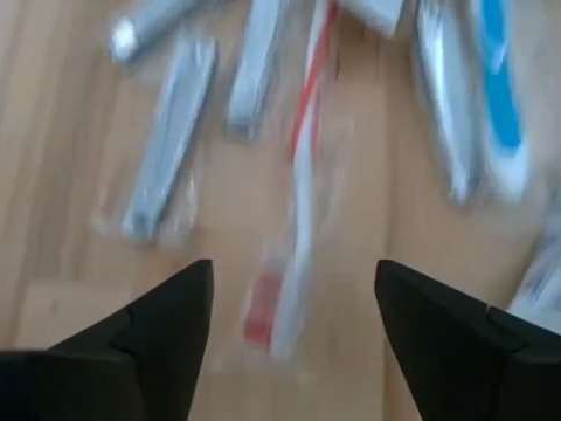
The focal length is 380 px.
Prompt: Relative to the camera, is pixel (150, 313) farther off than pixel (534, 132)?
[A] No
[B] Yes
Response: A

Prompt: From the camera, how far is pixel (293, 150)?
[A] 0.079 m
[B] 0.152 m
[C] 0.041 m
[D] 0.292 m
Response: B

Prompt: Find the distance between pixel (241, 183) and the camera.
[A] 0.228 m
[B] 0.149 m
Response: B

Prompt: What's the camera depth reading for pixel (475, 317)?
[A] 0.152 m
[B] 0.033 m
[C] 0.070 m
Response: C

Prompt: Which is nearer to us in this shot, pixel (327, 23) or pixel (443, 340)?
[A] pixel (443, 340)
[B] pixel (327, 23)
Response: A

